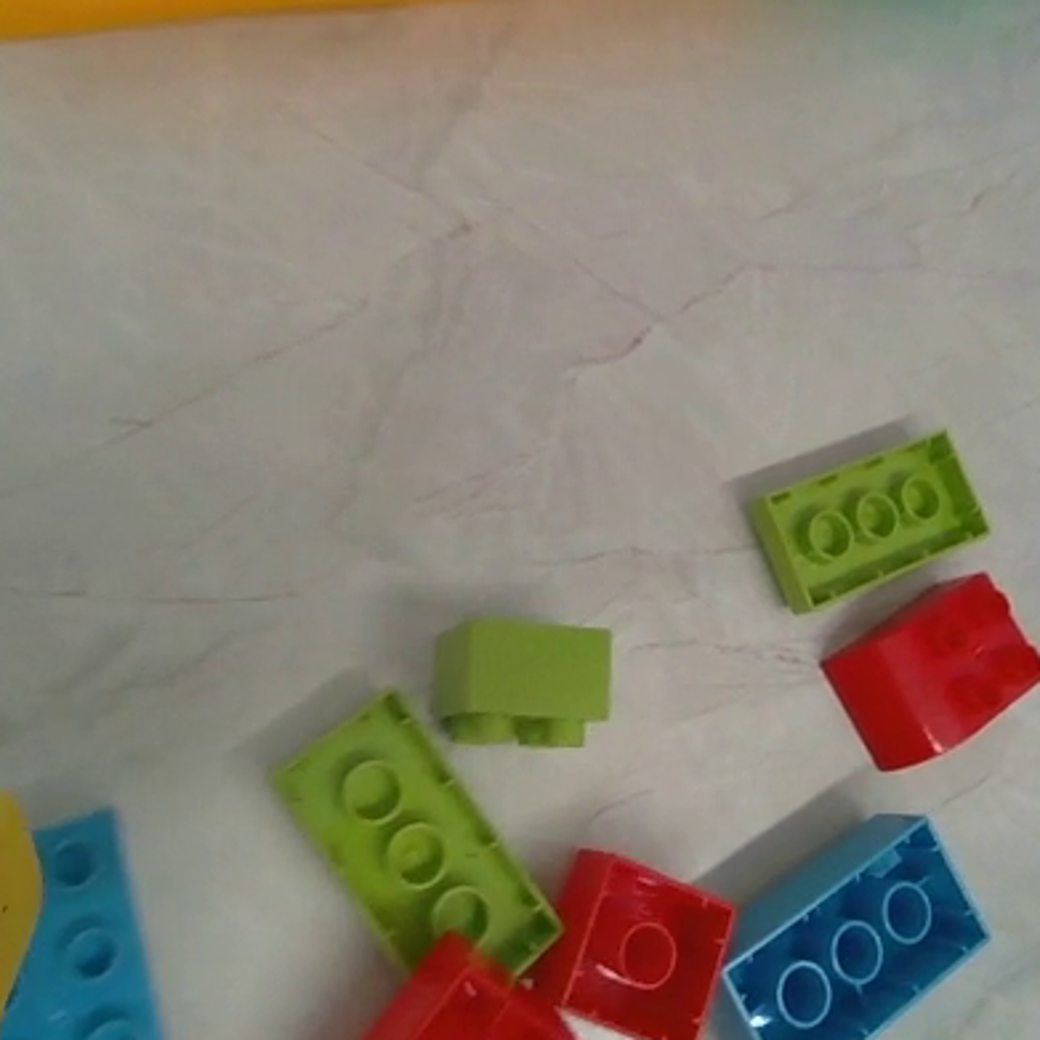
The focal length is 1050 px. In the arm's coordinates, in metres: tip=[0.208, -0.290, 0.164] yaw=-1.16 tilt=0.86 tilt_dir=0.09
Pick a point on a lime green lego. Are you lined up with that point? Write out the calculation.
Lime green lego: at (376, 793)
Where the gripper would land if lowered vertically: (321, 833)
Offset right in the picture ≈ 0.011 m
Offset up in the picture ≈ 0.008 m
Picture right, in the arm's axes = (cos(yaw), sin(yaw)) = (cos(-1.16), sin(-1.16)) = (0.399, -0.917)
Picture up, in the arm's axes = (-sin(yaw), cos(yaw)) = (0.917, 0.399)
Move = offset right × picture right + offset up × picture up = 0.011 × (0.399, -0.917) + 0.008 × (0.917, 0.399) = (0.012, -0.007) m
New position = tip + move = (0.208, -0.290) + (0.012, -0.007) = (0.220, -0.297) m
Distance to move = √(0.012² + (-0.007)²) = 0.014 m
Lined up (within 0.02 m)? 0.014 < 0.02, so yes
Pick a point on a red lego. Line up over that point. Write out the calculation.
Red lego: at (918, 684)
Where the gripper would land if lowered vertically: (321, 833)
Offset right in the picture ≈ 0.142 m
Offset up in the picture ≈ 0.034 m
Picture right, in the arm's axes = (cos(yaw), sin(yaw)) = (cos(-1.16), sin(-1.16)) = (0.399, -0.917)
Picture up, in the arm's axes = (-sin(yaw), cos(yaw)) = (0.917, 0.399)
Move = offset right × picture right + offset up × picture up = 0.142 × (0.399, -0.917) + 0.034 × (0.917, 0.399) = (0.088, -0.117) m
New position = tip + move = (0.208, -0.290) + (0.088, -0.117) = (0.296, -0.407) m
Distance to move = √(0.088² + (-0.117)²) = 0.146 m
Lined up before moving (within 0.02 m)? 0.146 ≥ 0.02, so no
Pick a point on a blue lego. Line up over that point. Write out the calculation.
Blue lego: at (841, 945)
Where the gripper would land if lowered vertically: (321, 833)
Offset right in the picture ≈ 0.118 m
Offset up in the picture ≈ -0.025 m
Picture right, in the arm's axes = (cos(yaw), sin(yaw)) = (cos(-1.16), sin(-1.16)) = (0.399, -0.917)
Picture up, in the arm's axes = (-sin(yaw), cos(yaw)) = (0.917, 0.399)
Move = offset right × picture right + offset up × picture up = 0.118 × (0.399, -0.917) + (-0.025) × (0.917, 0.399) = (0.024, -0.118) m
New position = tip + move = (0.208, -0.290) + (0.024, -0.118) = (0.232, -0.408) m
Distance to move = √(0.024² + (-0.118)²) = 0.120 m
Lined up before moving (within 0.02 m)? 0.120 ≥ 0.02, so no
